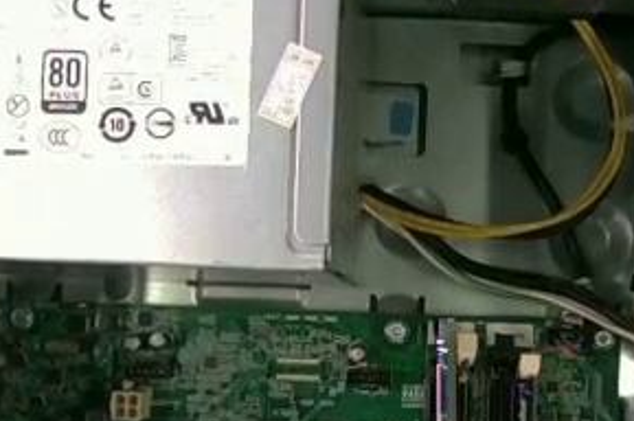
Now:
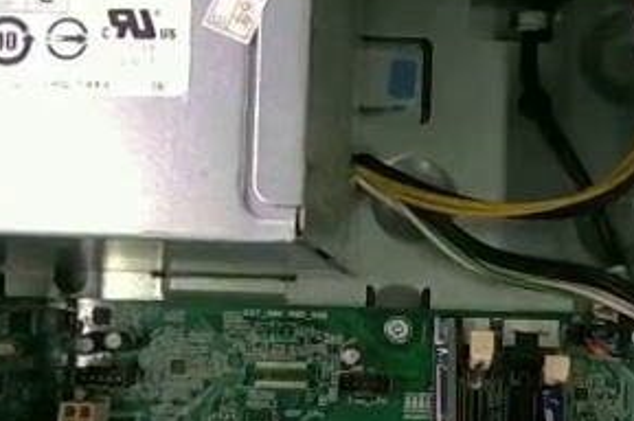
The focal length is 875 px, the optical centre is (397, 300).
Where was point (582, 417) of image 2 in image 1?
[552, 406]
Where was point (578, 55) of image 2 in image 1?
[552, 96]
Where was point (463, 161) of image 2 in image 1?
[453, 187]
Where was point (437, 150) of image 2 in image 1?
[431, 178]
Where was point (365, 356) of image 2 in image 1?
[369, 354]
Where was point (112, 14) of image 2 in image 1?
[193, 106]
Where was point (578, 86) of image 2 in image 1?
[551, 124]
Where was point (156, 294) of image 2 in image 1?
[191, 301]
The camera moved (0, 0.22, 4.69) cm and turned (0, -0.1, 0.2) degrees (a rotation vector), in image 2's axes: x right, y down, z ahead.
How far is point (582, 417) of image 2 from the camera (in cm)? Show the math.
Match in image 1: (552, 406)
Lens distortion: small
With the camera's turn undone = (552, 406) rotated by (0, 0.1, -0.2) degrees = (554, 405)
Disparity in x = 554 − 582 = -28 px
Pixels from centre = 554 − 397 = 157 px
Depth = (focal length × move right − pixels from centre × move ahead) ÷ disparity = (875 × 0 − 157 × 4.69) ÷ (-28) = (0 − 736.33) ÷ (-28) = -736.33 ÷ (-28) = 26.3 cm
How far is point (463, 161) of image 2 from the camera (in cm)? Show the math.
Match in image 1: (453, 187)
Lens distortion: small
With the camera's turn undone = (453, 187) rotated by (0, 0.1, -0.2) degrees = (454, 187)
Disparity in y = 187 − 161 = 26 px
Pixels from centre = 187 − 300 = -113 px
Depth = (focal length × move down − pixels from centre × move ahead) ÷ disparity = (875 × 0.22 − (-113) × 4.69) ÷ 26 = (192.5 − (-529.97)) ÷ 26 = 722.47 ÷ 26 = 27.8 cm
